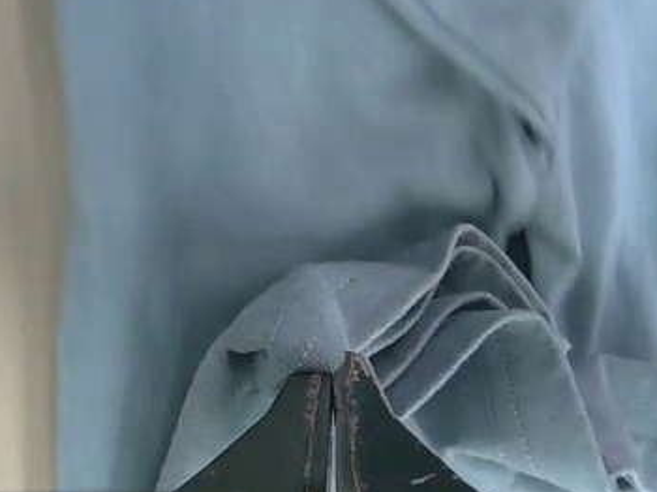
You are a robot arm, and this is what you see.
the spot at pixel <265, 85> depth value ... 17 centimetres
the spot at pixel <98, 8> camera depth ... 15 centimetres
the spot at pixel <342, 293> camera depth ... 16 centimetres
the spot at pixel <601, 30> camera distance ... 20 centimetres
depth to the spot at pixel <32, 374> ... 17 centimetres
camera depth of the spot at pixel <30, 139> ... 15 centimetres
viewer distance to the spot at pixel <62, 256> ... 16 centimetres
